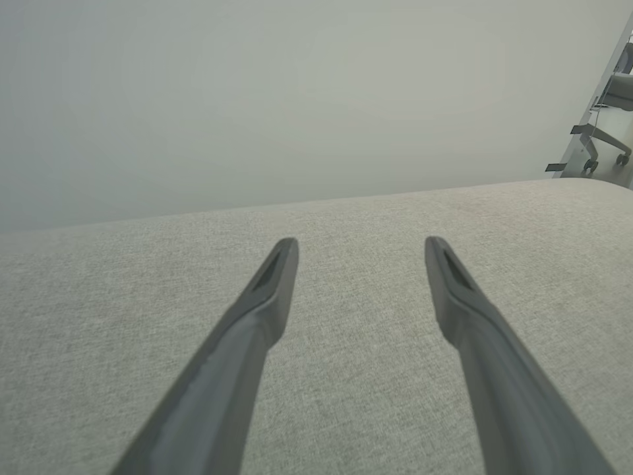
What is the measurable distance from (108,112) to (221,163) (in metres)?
0.15

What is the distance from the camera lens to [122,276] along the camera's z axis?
0.741 feet

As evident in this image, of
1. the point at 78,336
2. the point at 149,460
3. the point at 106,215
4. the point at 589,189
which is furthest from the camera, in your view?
the point at 106,215

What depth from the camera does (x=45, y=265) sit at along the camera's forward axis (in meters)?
0.23

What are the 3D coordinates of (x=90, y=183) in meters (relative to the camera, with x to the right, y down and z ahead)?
(-0.323, -0.079, 0.482)

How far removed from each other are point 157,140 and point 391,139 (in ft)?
1.20

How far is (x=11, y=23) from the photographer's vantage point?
356mm

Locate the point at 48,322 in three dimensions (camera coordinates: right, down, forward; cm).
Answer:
(-15.1, 4.8, 19.2)

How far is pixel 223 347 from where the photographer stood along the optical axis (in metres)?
0.07

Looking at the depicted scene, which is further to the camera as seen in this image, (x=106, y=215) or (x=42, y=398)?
(x=106, y=215)

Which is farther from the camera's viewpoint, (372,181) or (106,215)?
(372,181)

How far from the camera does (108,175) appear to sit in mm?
482

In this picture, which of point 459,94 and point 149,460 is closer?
point 149,460

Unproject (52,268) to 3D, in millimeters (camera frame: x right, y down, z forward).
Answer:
(-180, 21, 232)

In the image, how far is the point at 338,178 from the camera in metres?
0.57

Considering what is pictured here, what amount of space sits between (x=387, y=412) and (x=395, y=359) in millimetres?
31

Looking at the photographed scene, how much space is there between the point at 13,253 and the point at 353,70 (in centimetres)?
44.1

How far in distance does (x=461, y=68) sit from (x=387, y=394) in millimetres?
540

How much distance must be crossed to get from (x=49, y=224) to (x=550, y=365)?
2.071 ft

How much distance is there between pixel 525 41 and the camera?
1.642 feet

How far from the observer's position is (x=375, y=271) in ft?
0.78

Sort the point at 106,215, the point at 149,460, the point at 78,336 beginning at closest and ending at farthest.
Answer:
the point at 149,460, the point at 78,336, the point at 106,215

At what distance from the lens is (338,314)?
0.666 feet
